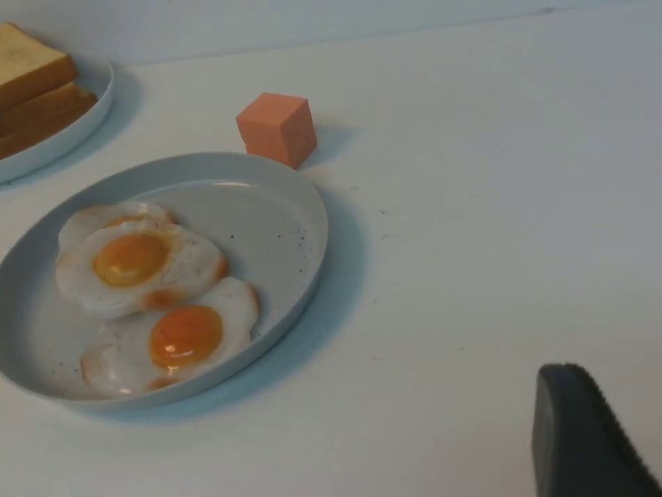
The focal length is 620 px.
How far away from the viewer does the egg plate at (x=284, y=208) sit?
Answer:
Approx. 41.0 centimetres.
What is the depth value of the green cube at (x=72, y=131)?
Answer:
Not visible.
